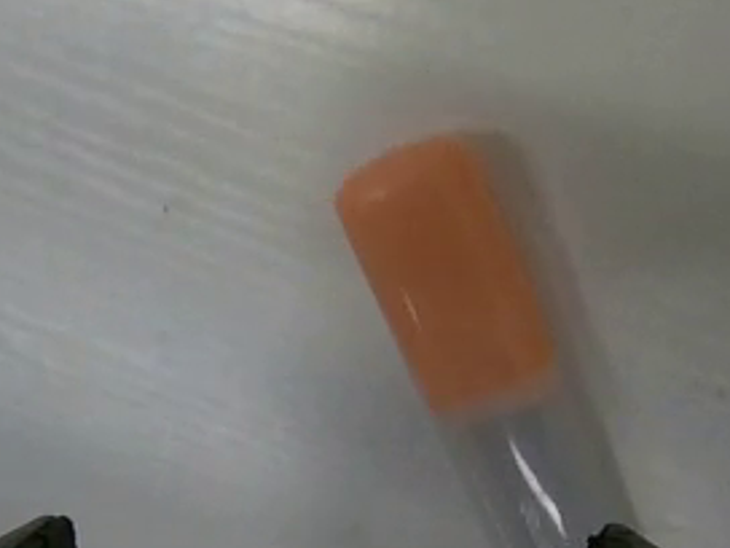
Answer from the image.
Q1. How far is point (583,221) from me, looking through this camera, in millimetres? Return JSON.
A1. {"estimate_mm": 180}

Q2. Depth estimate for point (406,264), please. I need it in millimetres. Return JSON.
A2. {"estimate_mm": 171}

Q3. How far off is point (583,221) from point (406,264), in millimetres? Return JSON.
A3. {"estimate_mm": 32}

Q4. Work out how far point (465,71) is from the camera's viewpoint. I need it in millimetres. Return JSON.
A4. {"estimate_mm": 177}

